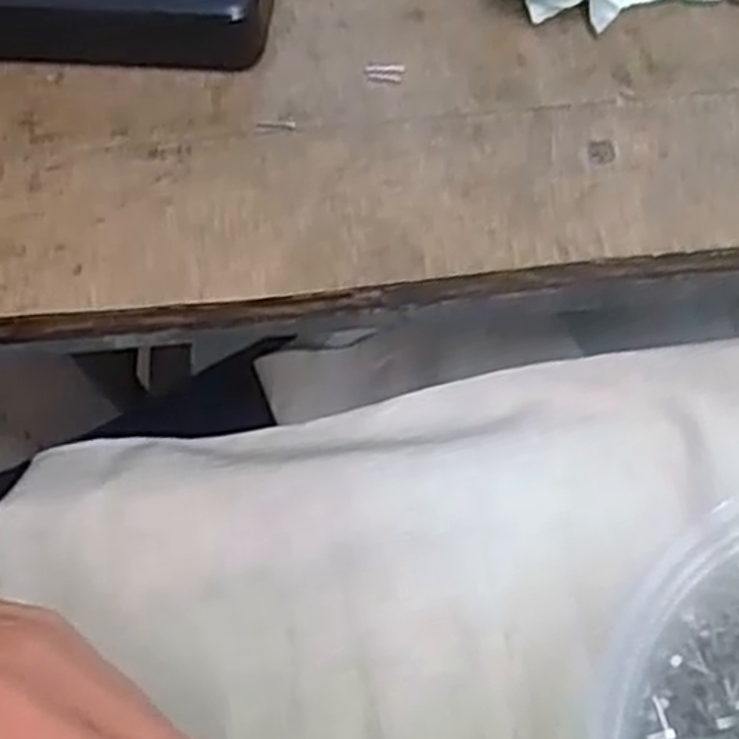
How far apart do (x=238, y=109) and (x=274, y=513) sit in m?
0.12

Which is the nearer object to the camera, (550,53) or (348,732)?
(348,732)

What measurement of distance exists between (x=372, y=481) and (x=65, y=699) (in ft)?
0.37

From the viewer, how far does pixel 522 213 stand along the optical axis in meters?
0.29

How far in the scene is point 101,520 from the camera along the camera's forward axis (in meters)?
0.28

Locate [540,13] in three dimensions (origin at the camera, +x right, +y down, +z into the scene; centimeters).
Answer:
(5.1, -10.7, 31.2)

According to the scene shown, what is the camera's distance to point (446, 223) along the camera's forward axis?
284 millimetres

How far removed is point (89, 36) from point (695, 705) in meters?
0.24

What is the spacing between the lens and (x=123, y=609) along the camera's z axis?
269 mm

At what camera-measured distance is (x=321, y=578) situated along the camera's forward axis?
0.27 meters

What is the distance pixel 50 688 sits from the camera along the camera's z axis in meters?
0.20

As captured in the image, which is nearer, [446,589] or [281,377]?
[446,589]

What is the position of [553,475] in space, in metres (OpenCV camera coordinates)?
(0.050, 0.029, 0.289)

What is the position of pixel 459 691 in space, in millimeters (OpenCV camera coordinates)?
(21, 77, 256)

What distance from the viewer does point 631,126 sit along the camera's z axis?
29.7cm

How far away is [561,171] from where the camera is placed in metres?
0.29

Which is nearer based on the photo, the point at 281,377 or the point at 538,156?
the point at 538,156

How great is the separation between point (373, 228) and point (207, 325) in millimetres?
52

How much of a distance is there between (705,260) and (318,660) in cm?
14.5

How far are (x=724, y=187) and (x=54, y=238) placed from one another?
18.5 cm

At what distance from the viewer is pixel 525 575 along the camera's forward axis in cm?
26.9

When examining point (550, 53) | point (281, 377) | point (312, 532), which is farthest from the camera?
point (281, 377)

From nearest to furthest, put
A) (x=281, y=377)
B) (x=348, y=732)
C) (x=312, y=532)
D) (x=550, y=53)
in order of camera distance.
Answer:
(x=348, y=732) < (x=312, y=532) < (x=550, y=53) < (x=281, y=377)
